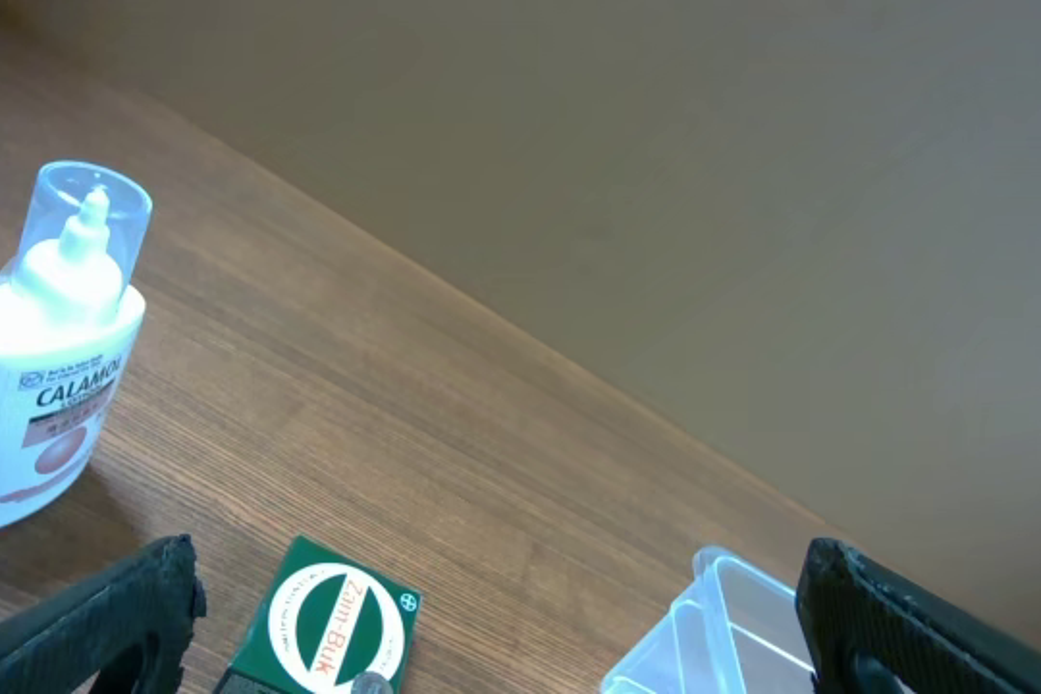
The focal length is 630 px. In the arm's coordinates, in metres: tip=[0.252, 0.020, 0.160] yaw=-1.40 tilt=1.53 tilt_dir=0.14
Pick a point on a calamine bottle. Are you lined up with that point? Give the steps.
Calamine bottle: pixel (33, 367)
Where the gripper would land if lowered straight down: below the picture
Offset right in the picture ≈ -0.109 m
Offset up in the picture ≈ 0.092 m
Picture right, in the arm's axes = (cos(yaw), sin(yaw)) = (cos(-1.40), sin(-1.40)) = (0.170, -0.985)
Picture up, in the arm's axes = (-sin(yaw), cos(yaw)) = (0.985, 0.170)
Move = offset right × picture right + offset up × picture up = -0.109 × (0.170, -0.985) + 0.092 × (0.985, 0.170) = (0.072, 0.123) m
Goal = tip + move = (0.252, 0.020) + (0.072, 0.123) = (0.324, 0.143) m
Distance to move = √(0.072² + 0.123²) = 0.143 m
Lined up (within 0.02 m)? 0.143 ≥ 0.02, so no
